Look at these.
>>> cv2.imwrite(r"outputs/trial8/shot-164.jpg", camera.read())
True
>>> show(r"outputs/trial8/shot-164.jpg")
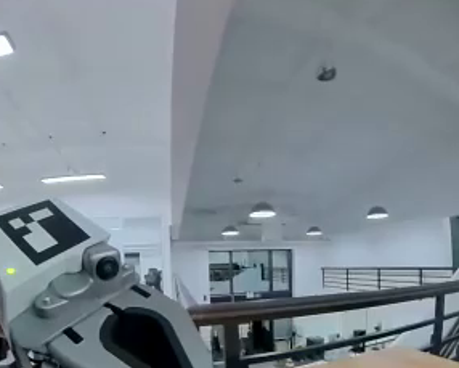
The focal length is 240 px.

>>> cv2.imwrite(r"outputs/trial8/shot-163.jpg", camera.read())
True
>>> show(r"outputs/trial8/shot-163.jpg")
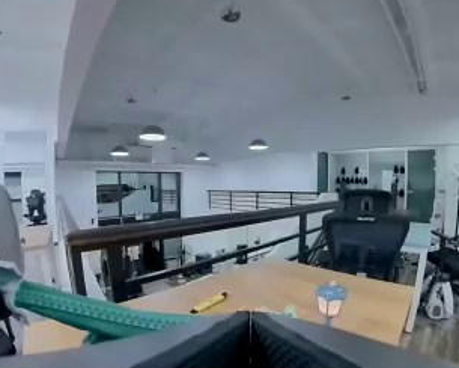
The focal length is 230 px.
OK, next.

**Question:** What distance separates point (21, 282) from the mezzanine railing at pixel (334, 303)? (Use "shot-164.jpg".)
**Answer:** Around 1.10 m

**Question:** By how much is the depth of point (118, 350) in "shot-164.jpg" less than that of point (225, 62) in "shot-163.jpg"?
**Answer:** 3.71 m

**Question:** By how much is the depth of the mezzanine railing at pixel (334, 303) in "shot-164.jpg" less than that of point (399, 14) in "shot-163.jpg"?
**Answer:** 1.15 m

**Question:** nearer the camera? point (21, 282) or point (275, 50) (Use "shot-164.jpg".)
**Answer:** Point (21, 282)

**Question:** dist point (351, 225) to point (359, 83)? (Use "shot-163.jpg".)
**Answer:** Around 4.41 m

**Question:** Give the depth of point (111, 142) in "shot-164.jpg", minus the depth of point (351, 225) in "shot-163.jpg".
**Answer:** 2.99 m

